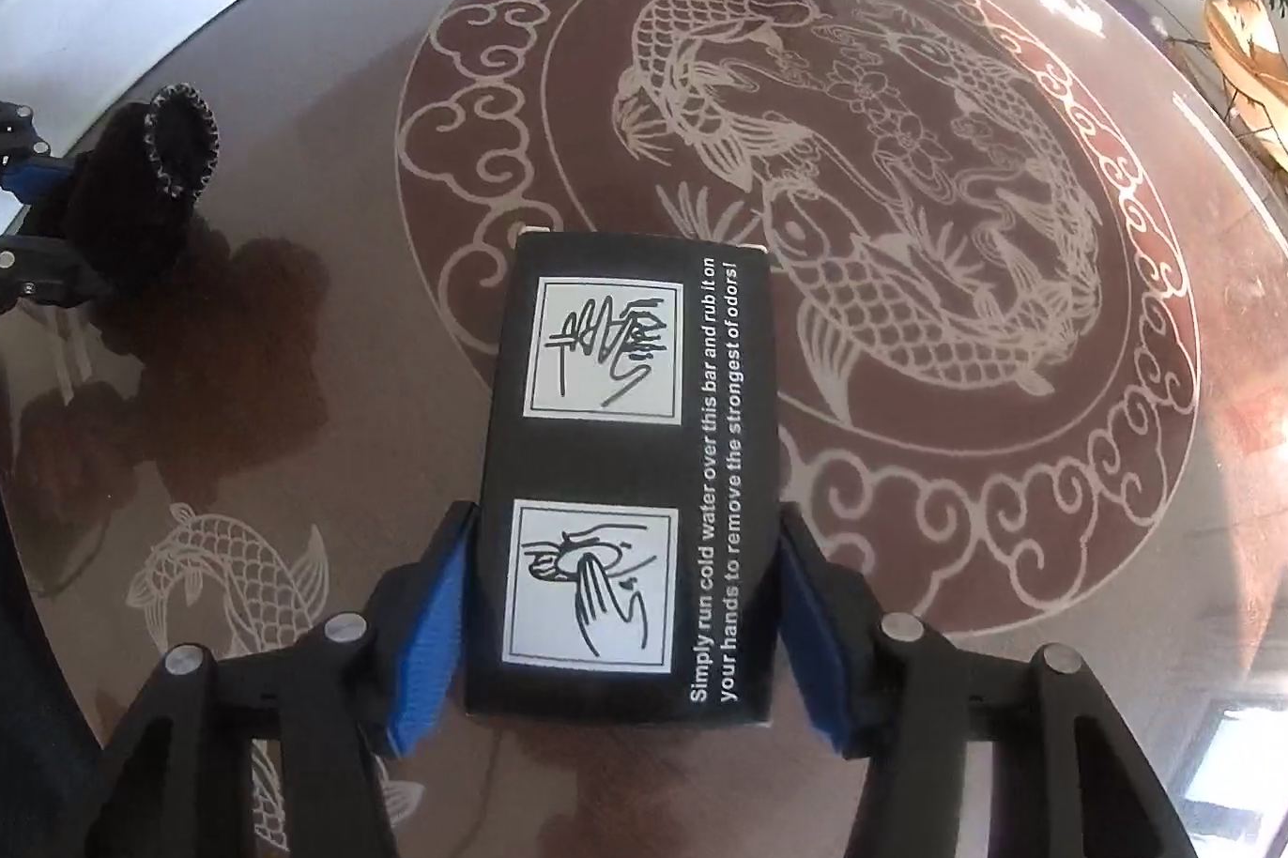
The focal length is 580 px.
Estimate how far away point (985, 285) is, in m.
0.165
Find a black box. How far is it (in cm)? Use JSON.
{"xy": [628, 470], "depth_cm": 11.1}
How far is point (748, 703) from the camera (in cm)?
9.6
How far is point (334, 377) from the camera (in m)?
0.151
